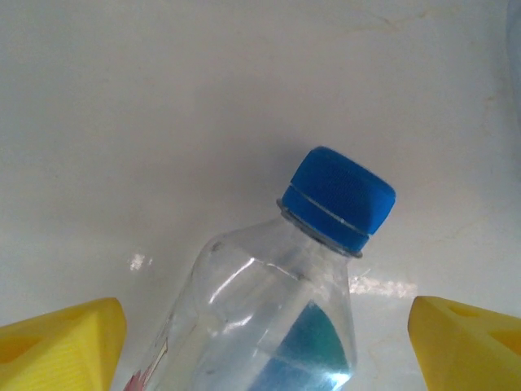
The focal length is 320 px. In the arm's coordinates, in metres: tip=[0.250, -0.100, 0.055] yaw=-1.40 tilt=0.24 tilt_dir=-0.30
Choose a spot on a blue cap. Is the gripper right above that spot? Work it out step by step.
Blue cap: at (337, 197)
Spot straight below the gripper: (259, 280)
Error right in the image ≈ 0.024 m
Error up in the image ≈ 0.031 m
Image right, in the arm's axes = (cos(yaw), sin(yaw)) = (cos(-1.40), sin(-1.40)) = (0.170, -0.985)
Image up, in the arm's axes = (-sin(yaw), cos(yaw)) = (0.985, 0.170)
Move = error right × image right + error up × image up = 0.024 × (0.170, -0.985) + 0.031 × (0.985, 0.170) = (0.035, -0.018) m
New position = tip + move = (0.250, -0.100) + (0.035, -0.018) = (0.285, -0.118) m
Length of the move = √(0.035² + (-0.018)²) = 0.039 m
Lined up (within 0.02 m)? 0.039 ≥ 0.02, so no
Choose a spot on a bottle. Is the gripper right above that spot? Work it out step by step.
Bottle: at (259, 321)
Spot straight below the gripper: (259, 280)
Error right in the image ≈ -0.001 m
Error up in the image ≈ -0.010 m
Image right, in the arm's axes = (cos(yaw), sin(yaw)) = (cos(-1.40), sin(-1.40)) = (0.170, -0.985)
Image up, in the arm's axes = (-sin(yaw), cos(yaw)) = (0.985, 0.170)
Move = error right × image right + error up × image up = -0.001 × (0.170, -0.985) + (-0.010) × (0.985, 0.170) = (-0.010, -0.001) m
New position = tip + move = (0.250, -0.100) + (-0.010, -0.001) = (0.240, -0.101) m
Length of the move = √((-0.010)² + (-0.001)²) = 0.010 m
Lined up (within 0.02 m)? 0.010 < 0.02, so yes
